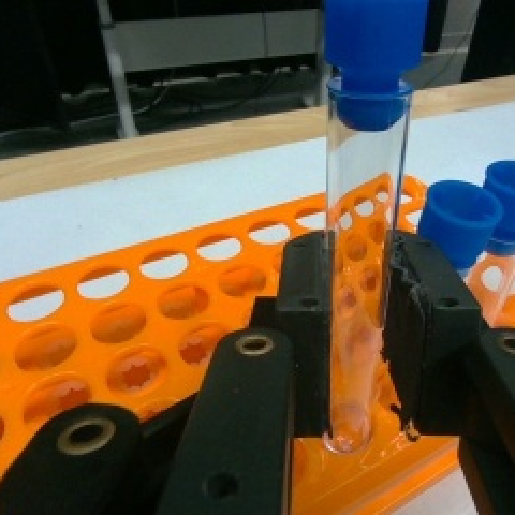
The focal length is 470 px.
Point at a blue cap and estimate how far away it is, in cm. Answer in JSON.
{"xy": [462, 209], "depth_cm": 9.0}
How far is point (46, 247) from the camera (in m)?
0.255
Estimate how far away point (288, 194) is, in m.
0.309
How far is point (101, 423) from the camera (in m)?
0.062
